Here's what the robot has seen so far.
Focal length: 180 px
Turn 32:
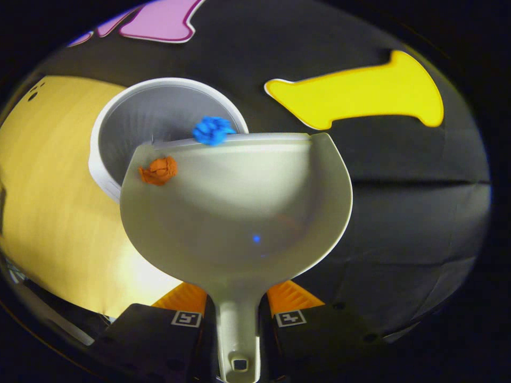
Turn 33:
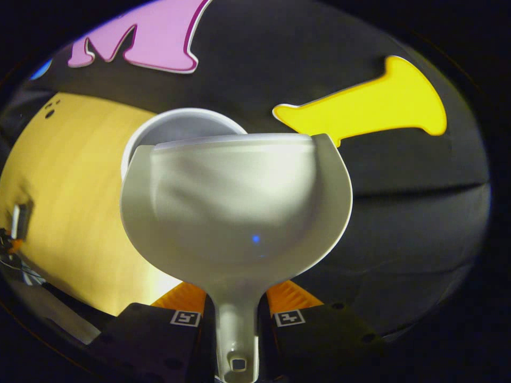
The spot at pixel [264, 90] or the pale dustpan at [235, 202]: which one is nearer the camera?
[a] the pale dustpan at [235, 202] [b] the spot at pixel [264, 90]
[a]
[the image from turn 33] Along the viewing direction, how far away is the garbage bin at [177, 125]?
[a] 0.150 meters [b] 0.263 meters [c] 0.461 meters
[b]
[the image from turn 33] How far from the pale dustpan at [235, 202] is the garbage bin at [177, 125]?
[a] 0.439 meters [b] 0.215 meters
[b]
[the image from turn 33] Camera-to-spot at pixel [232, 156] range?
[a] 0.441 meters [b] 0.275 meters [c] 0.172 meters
[c]
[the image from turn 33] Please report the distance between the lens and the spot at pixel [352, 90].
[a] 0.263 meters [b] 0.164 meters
[b]
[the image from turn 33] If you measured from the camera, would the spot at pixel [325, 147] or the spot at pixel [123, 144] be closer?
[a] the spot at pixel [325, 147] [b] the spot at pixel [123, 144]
[a]
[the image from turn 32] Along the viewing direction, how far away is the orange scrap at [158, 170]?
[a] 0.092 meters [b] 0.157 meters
[b]
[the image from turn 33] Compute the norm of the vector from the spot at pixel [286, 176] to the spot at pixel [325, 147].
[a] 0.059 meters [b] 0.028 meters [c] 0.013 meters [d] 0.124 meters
[a]
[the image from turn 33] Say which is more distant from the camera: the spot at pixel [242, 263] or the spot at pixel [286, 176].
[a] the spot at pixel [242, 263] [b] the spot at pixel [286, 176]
[b]
